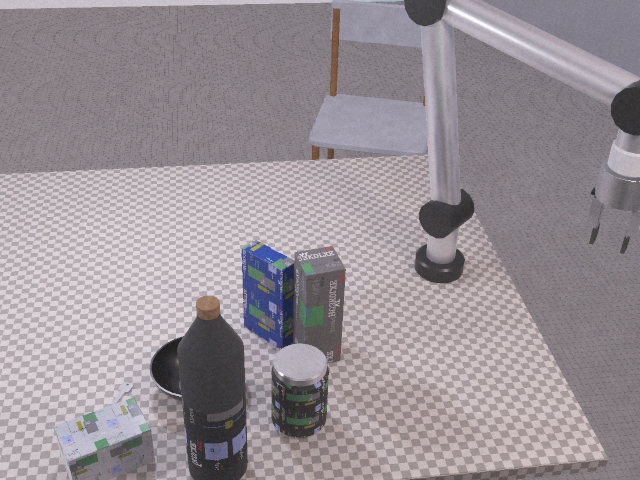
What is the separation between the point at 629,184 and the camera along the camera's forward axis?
4.034 ft

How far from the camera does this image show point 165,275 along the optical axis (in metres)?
1.58

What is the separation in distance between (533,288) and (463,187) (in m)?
0.73

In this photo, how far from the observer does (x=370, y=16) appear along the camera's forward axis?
310.2 centimetres

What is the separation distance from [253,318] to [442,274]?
0.39m

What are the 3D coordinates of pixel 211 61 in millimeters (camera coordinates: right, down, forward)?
(-628, -1034, 4705)

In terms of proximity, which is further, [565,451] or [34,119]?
[34,119]

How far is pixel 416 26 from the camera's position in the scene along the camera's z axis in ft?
10.14

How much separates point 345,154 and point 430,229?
2.35 metres

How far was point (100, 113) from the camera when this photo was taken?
13.535 ft

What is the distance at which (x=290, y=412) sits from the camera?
1.22 m

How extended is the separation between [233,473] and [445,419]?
352 millimetres

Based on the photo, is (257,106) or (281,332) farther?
(257,106)

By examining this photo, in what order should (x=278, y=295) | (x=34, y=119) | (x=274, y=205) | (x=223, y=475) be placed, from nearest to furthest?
(x=223, y=475)
(x=278, y=295)
(x=274, y=205)
(x=34, y=119)

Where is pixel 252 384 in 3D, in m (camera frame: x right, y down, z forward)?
(-0.112, 0.240, 1.347)

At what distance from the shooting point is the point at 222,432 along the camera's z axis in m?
1.11

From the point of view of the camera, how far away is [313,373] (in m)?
1.20

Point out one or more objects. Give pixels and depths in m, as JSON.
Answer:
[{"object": "bottle", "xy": [213, 395], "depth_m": 1.067}, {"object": "box", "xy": [268, 293], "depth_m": 1.368}]
